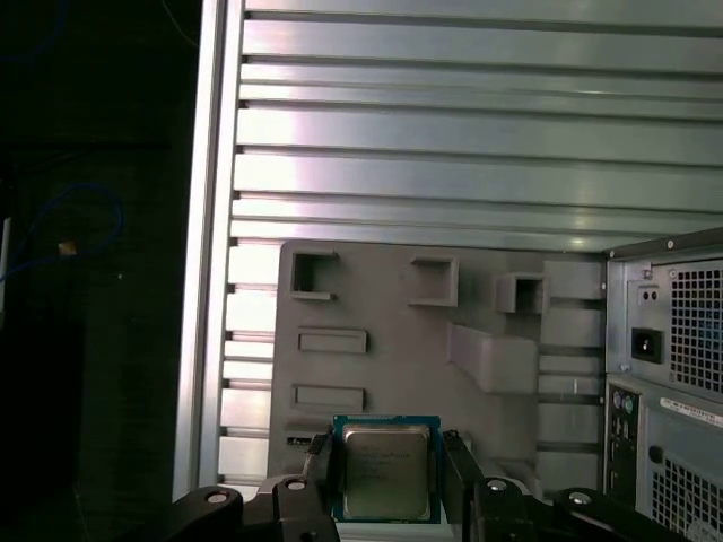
From the camera's viewpoint, the farther of the grey fixture tray at [384, 360] and the cpu at [386, 470] is the grey fixture tray.
From the camera's viewpoint, the farther of the surface at [340, 421] and the surface at [264, 124] is the surface at [264, 124].
From the camera's viewpoint, the farther of the surface at [150, 343] and the surface at [429, 148] is the surface at [150, 343].
The camera sees the slatted metal table at [452, 147] at a depth of 15.0 inches.
